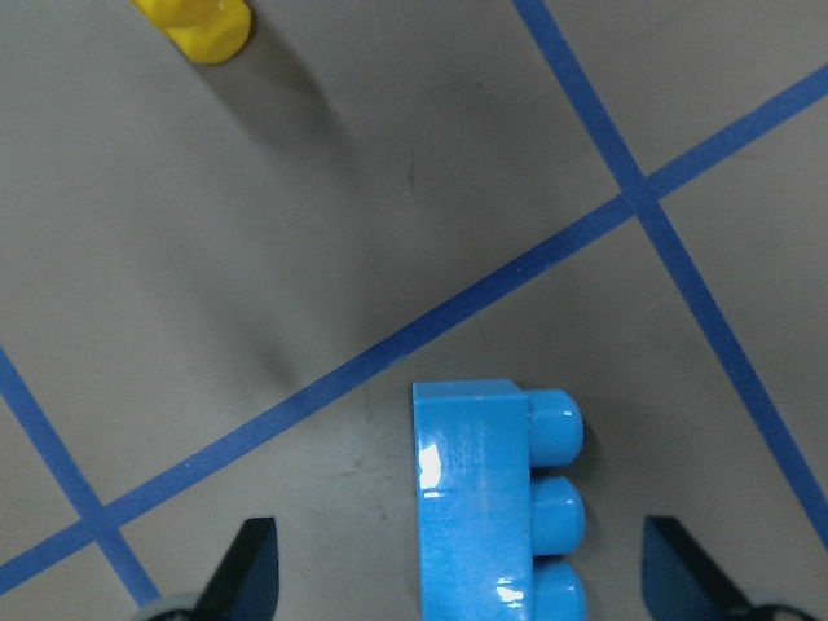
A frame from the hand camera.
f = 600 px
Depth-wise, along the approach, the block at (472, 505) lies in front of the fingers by 3.8 cm.
